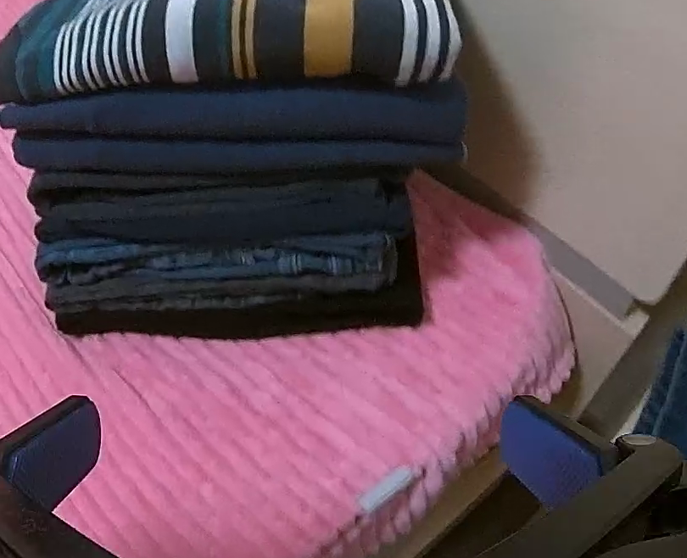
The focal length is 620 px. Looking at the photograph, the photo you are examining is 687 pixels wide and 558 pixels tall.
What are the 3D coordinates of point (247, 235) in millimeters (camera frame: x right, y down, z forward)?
(-78, -36, 512)

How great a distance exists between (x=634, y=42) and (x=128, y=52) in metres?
0.382

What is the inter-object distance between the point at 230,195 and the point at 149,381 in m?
0.184

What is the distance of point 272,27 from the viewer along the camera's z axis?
1.294ft

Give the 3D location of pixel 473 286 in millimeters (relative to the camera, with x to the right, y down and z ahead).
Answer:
(126, 8, 606)

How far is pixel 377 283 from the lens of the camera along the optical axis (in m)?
0.548

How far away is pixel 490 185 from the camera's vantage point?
64.9 cm

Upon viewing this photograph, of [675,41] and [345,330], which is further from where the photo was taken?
[345,330]

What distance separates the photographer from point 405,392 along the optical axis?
55.1 cm

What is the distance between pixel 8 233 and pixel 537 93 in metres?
0.581

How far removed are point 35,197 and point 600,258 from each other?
517 mm

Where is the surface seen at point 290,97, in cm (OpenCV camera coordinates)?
(-3.6, -12.7, 43.2)

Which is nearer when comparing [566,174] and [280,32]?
[280,32]

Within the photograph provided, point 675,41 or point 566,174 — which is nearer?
point 675,41

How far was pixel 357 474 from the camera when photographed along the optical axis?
1.687 feet

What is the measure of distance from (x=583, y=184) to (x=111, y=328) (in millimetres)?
459

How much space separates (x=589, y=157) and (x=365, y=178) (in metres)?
0.214

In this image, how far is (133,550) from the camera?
450 mm

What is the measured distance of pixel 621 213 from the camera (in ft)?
1.781

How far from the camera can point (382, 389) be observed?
54.9 centimetres

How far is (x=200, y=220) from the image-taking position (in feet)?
1.621
